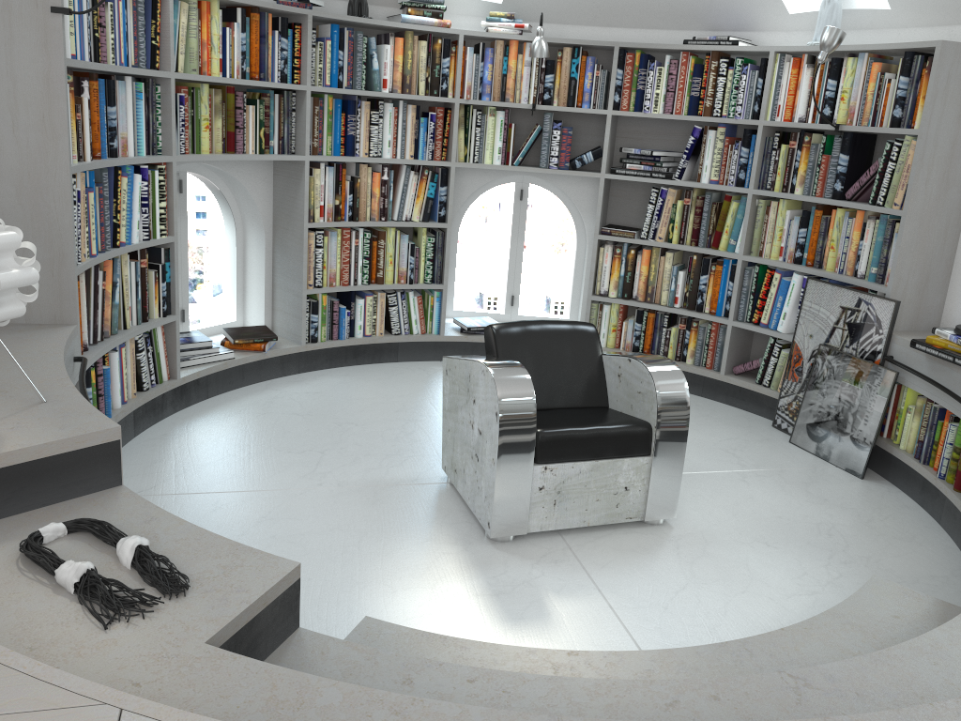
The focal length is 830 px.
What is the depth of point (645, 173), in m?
5.204
